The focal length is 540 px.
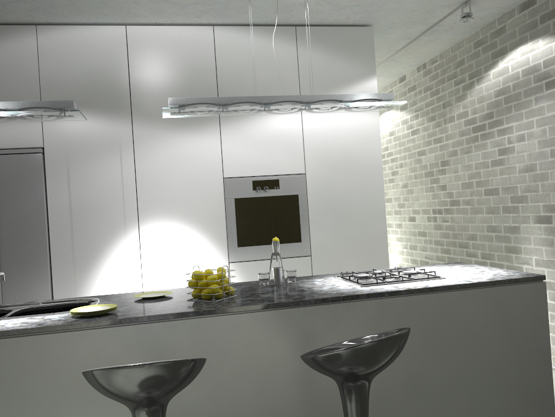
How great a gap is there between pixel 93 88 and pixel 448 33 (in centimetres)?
329

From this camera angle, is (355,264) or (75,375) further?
(355,264)

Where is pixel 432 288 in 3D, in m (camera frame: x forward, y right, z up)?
(2.78, 0.79, -0.41)

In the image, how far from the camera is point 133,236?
4.34 m

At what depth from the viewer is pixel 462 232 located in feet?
18.5

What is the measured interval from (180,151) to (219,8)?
3.78 feet

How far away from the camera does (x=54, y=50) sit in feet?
13.9

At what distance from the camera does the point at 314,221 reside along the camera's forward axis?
463 cm

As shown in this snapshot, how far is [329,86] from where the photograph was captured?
4.68 m

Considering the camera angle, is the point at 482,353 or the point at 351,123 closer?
the point at 482,353

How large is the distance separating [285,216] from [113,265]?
1438mm

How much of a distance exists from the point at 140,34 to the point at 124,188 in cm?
125

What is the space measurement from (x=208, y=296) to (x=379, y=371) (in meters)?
1.05

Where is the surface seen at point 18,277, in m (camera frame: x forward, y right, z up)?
(4.13, -1.96, -0.52)

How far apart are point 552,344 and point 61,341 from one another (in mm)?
3761

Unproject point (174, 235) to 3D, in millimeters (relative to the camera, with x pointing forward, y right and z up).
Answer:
(4401, -832, -218)

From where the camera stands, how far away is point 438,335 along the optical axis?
2.79 m

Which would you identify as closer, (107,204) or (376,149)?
(107,204)

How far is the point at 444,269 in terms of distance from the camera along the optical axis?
342cm

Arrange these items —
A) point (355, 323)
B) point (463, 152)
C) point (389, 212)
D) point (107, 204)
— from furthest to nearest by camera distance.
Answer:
point (389, 212)
point (463, 152)
point (107, 204)
point (355, 323)

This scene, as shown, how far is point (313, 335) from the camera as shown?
2658 millimetres

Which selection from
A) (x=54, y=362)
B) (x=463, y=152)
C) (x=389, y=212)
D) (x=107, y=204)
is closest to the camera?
(x=54, y=362)

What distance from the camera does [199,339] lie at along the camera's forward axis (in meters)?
2.55
